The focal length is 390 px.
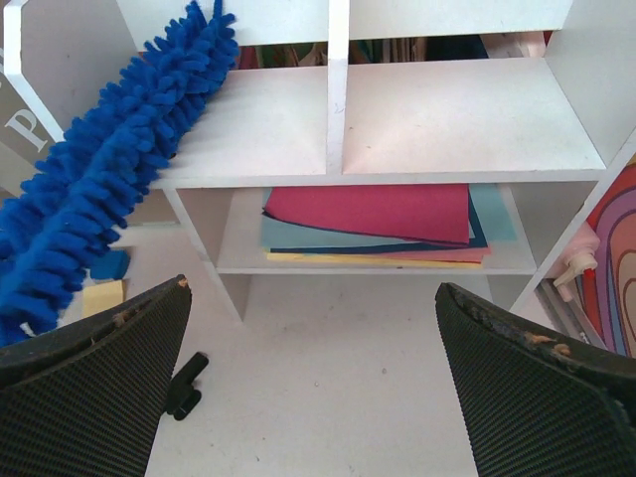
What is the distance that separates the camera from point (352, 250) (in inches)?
15.15

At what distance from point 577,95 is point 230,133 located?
10.80 inches

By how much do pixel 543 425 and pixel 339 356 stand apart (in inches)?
15.42

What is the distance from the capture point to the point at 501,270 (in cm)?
37.7

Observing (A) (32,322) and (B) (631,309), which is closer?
(A) (32,322)

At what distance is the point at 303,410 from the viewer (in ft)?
1.399

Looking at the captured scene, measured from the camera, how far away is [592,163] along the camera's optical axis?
10.74 inches

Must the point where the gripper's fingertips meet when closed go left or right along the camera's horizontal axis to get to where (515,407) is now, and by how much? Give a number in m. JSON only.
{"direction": "right", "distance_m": 0.048}

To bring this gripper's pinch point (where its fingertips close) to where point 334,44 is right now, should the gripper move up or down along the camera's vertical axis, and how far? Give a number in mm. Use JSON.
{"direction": "up", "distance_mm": 126}

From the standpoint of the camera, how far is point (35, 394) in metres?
0.068

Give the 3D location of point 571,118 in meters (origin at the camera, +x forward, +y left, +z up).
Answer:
(0.302, -0.197, 0.096)

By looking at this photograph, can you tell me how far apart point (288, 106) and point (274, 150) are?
5.5cm

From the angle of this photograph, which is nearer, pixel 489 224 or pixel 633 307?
pixel 489 224

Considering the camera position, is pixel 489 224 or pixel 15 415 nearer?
pixel 15 415

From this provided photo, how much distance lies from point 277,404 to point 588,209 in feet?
1.150

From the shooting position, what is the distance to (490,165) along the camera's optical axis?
0.915 ft

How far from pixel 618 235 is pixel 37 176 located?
1.785ft

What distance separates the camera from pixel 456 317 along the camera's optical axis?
0.131 meters

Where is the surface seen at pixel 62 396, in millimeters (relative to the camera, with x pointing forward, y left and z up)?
(75, 49, -30)

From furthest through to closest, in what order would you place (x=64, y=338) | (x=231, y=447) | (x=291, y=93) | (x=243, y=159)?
(x=231, y=447) > (x=291, y=93) > (x=243, y=159) > (x=64, y=338)

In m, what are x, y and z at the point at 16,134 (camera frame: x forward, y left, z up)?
(0.253, 0.195, 0.070)

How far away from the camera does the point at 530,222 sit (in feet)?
1.258

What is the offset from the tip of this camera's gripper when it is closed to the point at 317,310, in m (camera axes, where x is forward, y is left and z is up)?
(0.348, -0.002, -0.068)

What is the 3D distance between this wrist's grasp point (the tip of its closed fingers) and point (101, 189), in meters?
0.167

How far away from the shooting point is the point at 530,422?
85 mm

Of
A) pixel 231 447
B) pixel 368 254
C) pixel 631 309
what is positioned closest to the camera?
pixel 368 254
